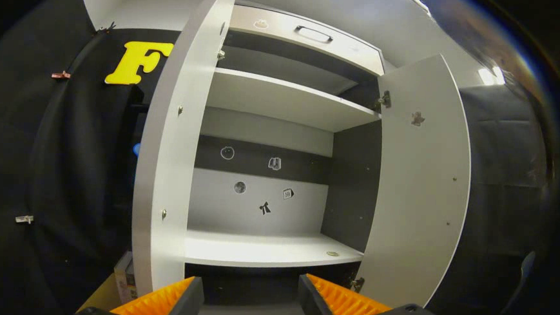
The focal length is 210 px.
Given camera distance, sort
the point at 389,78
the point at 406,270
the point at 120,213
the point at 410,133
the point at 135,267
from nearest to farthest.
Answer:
1. the point at 135,267
2. the point at 406,270
3. the point at 410,133
4. the point at 389,78
5. the point at 120,213

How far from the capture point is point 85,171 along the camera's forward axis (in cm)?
52.8

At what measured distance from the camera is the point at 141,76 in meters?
0.683

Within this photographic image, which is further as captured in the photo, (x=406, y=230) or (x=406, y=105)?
(x=406, y=105)

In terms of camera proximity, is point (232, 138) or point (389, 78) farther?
point (232, 138)

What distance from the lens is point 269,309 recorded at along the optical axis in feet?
1.284

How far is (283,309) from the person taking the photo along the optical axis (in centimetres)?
39.8

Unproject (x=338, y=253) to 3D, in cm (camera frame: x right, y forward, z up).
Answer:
(17.0, 49.2, -28.8)

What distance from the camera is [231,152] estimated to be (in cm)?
66.3

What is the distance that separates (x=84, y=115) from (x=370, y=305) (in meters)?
1.000

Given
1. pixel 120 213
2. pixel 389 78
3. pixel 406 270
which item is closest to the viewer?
pixel 406 270

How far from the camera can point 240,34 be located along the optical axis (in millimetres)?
447

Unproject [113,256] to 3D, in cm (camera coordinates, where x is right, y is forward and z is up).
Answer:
(-65.9, 52.9, -43.2)

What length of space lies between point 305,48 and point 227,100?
28.4 centimetres

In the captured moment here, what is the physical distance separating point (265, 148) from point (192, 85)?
20.41 inches

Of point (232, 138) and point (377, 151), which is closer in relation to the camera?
point (377, 151)

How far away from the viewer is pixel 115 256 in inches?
21.04

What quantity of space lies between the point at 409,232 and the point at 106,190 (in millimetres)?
969

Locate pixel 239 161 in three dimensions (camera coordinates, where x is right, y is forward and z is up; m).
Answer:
(-0.133, 0.669, -0.013)

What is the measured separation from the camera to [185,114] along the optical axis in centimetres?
19.0

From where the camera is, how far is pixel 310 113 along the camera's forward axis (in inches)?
24.32

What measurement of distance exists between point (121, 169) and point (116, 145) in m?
0.111

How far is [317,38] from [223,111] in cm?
41.0
